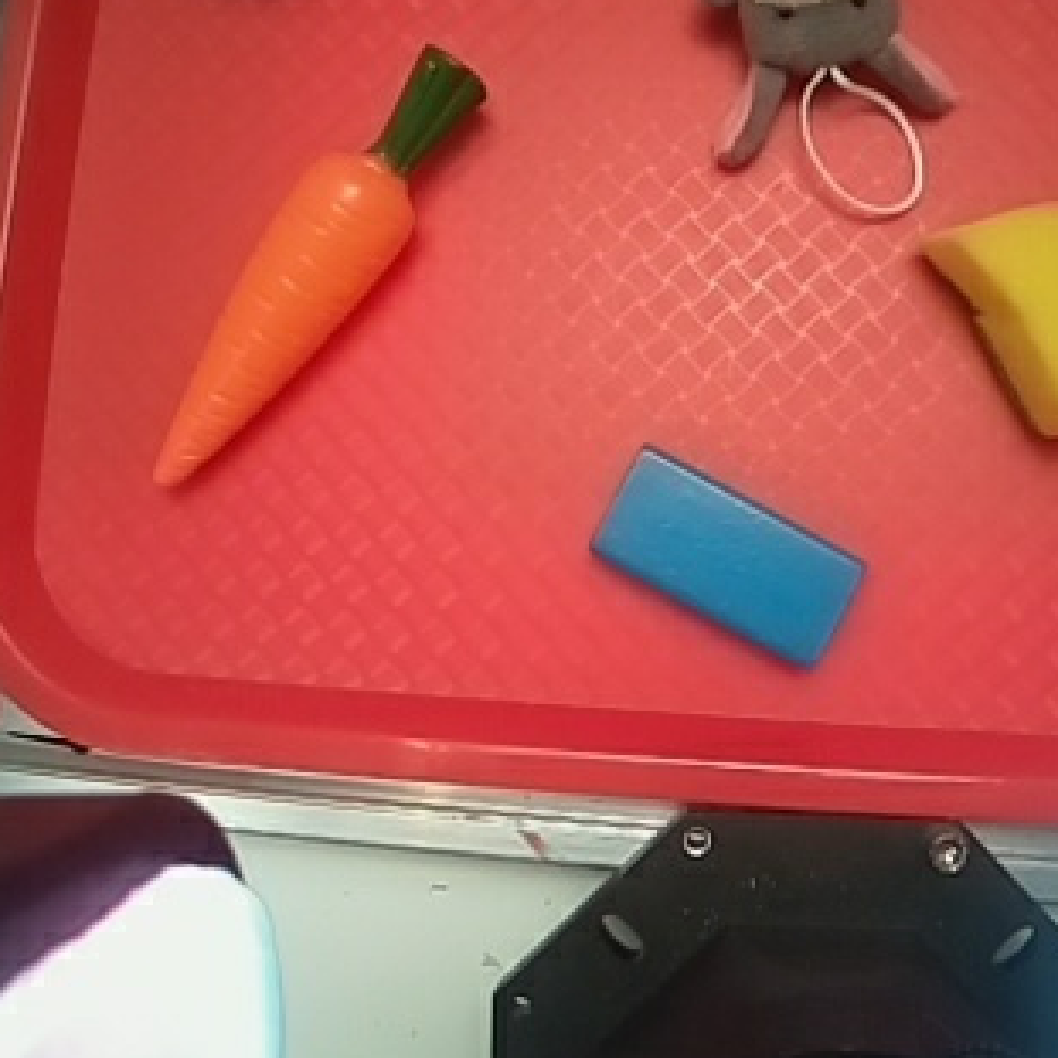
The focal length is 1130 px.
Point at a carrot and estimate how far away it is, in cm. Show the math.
Pixel: (307, 273)
Opposite edges: (170, 485), (454, 60)
Apparent size = √((454 - 170)² + (485 - 60)²) = 511 px
Physical size ≈ 12.6 cm
Depth = focal length · physical size / apparent size = 1130 · 12.6 / 511 = 27.9 cm
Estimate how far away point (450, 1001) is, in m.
0.278
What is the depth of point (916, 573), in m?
0.278
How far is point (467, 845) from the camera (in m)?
0.281
